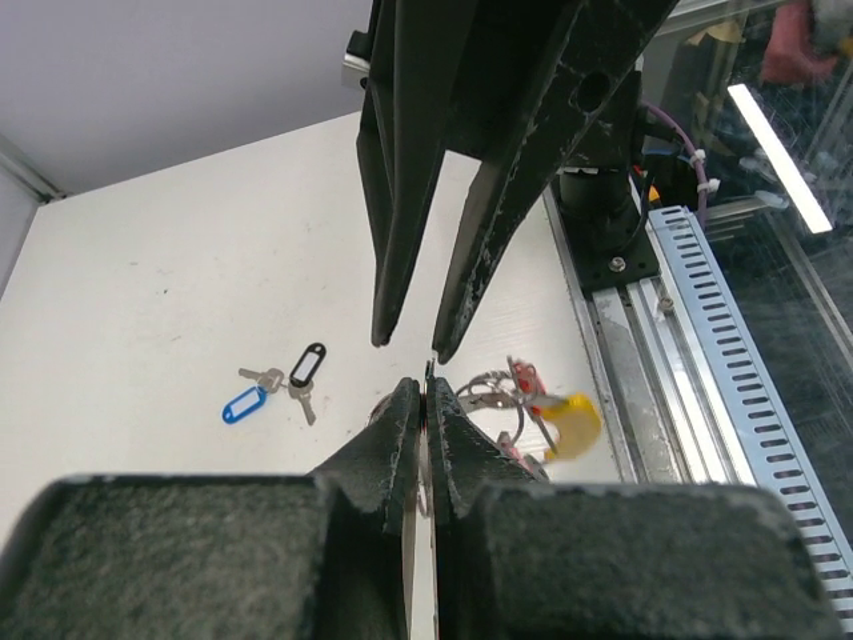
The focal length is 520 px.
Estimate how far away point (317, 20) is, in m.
0.635
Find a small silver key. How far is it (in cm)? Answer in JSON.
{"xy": [300, 394], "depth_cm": 49.3}
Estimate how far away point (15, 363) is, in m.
0.616
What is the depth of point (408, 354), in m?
0.485
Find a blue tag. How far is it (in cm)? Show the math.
Position in the image: (249, 400)
Edges: (223, 419), (265, 391)
Size in pixels = sqrt((265 - 223)^2 + (419 - 391)^2) = 50 px
True size ≈ 4.8 cm
Depth = focal length * true size / size in pixels = 520 * 4.8 / 50 = 49.9 cm
